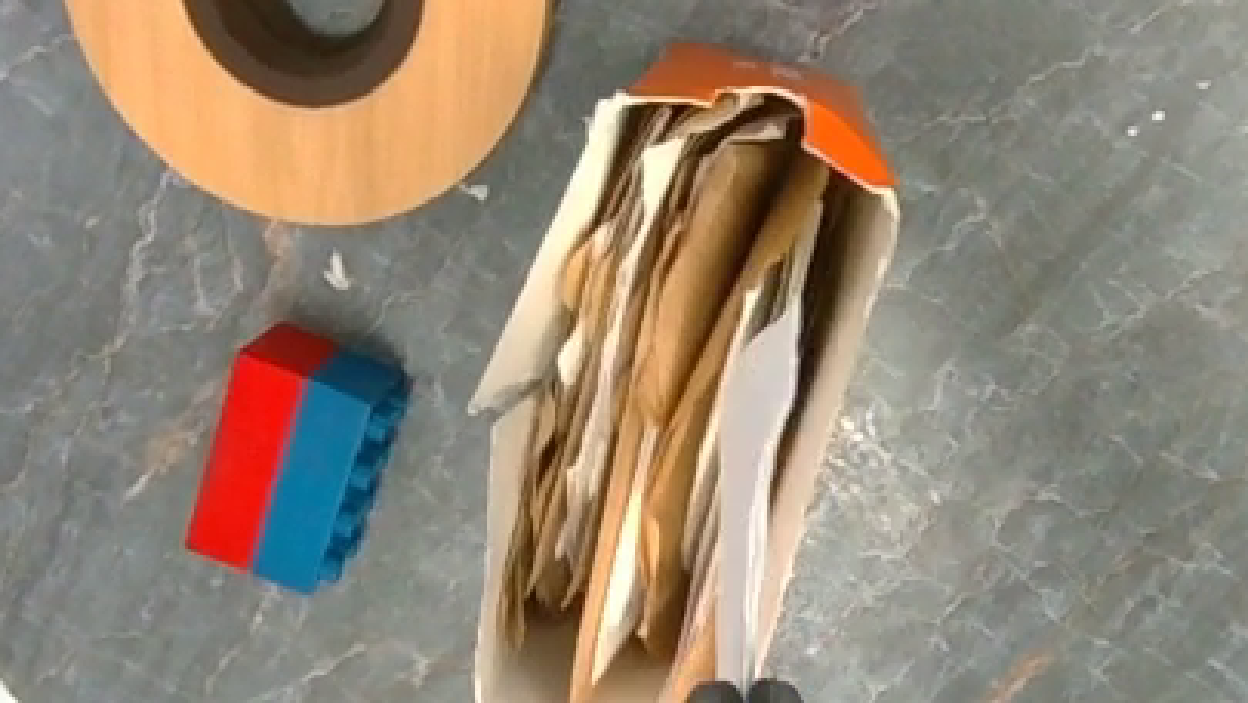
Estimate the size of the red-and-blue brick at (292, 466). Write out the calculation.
Actual size ~ 7.1 cm
Endpoints: (256, 575), (335, 338)
Size in pixels = sqrt((335 - 256)**2 + (575 - 338)**2) = 250 px
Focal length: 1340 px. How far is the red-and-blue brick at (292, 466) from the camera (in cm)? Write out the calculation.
Depth = focal length * actual size / size in pixels = 1340 * 7.1 / 250 = 38.1 cm
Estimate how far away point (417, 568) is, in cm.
41.3
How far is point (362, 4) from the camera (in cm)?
34.7
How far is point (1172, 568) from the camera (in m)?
0.404
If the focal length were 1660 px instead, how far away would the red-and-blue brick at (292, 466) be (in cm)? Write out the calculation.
Depth = focal length * actual size / size in pixels = 1660 * 7.1 / 250 = 47.1 cm
